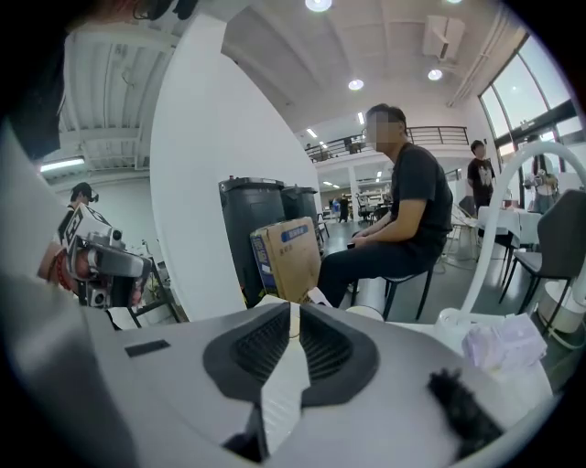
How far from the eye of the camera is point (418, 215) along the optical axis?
0.420 meters

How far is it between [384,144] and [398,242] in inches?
18.75

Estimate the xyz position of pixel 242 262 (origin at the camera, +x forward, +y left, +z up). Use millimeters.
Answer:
(873, 350, -193)

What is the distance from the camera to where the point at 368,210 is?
13.066ft

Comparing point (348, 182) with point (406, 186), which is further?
point (348, 182)

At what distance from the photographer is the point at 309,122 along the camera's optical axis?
179.94 inches

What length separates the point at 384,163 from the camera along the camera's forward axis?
464.3cm

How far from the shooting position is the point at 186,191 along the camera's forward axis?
0.406m

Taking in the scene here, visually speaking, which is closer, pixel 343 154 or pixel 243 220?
pixel 243 220

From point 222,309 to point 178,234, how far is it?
35.7cm

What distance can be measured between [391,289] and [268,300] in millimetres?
564

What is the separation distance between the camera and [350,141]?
485.4 centimetres

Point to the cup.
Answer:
(364, 313)

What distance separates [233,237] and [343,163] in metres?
5.567

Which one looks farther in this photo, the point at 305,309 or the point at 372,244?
the point at 372,244

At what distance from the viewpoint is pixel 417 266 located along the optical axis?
0.477 m

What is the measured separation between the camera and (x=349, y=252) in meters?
0.624

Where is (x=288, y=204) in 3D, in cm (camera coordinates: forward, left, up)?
(158.2, 7.1, 34.4)
